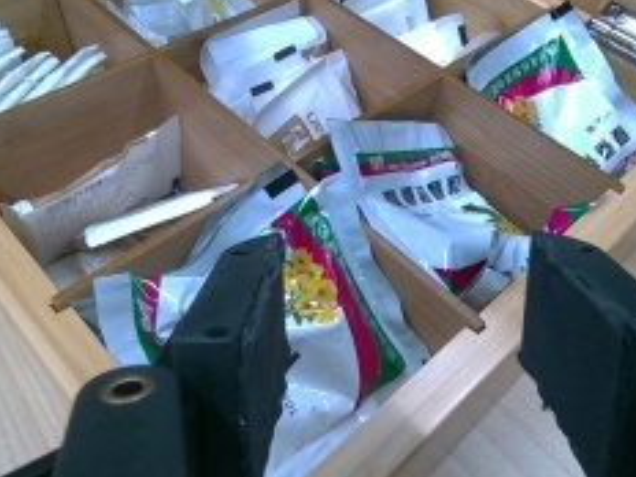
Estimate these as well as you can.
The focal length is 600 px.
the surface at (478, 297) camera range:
14.8 cm
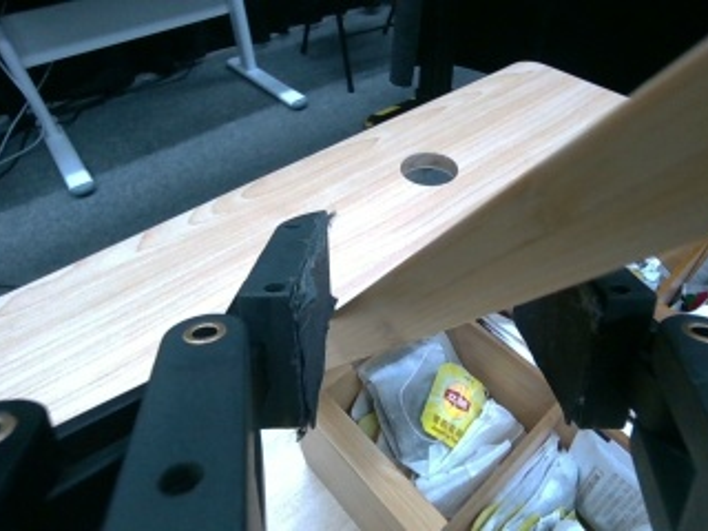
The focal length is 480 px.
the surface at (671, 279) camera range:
22.0 cm
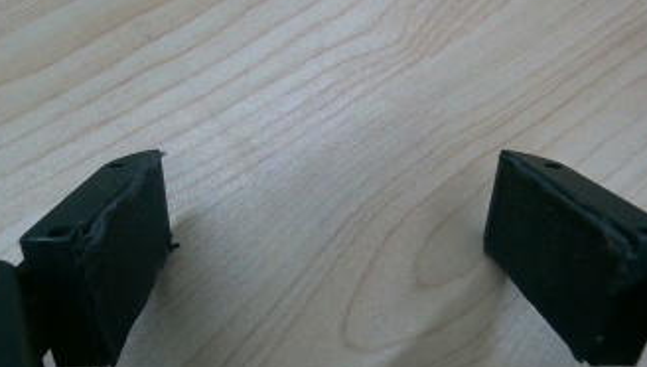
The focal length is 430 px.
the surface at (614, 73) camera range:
12.8 cm
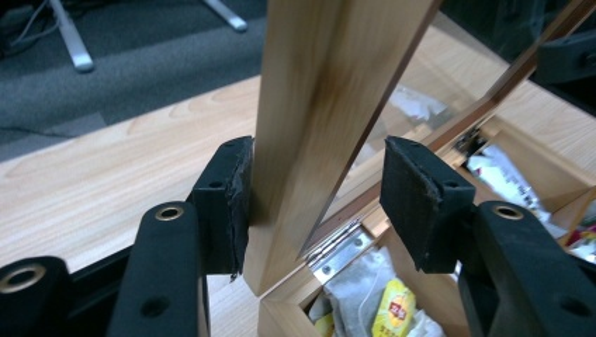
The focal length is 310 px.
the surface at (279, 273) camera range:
13.3 cm
